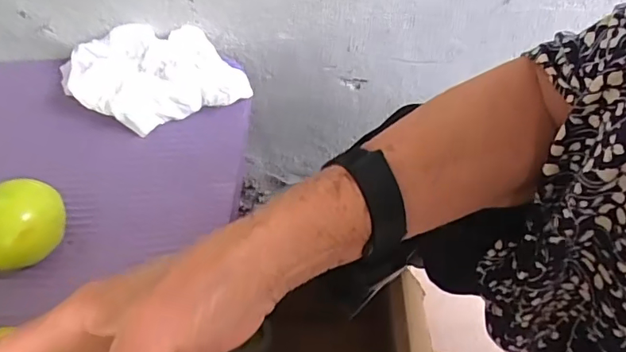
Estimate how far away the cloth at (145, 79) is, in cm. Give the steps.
Edge pixels: (66, 94), (210, 42)
True size ≈ 13.6 cm
Size in pixels = √((210 − 66)² + (94 − 42)²) = 153 px
Focal length ≈ 500 px
Distance from the camera = focal length × true size / size in pixels = 500 × 13.6 / 153 = 44.4 cm
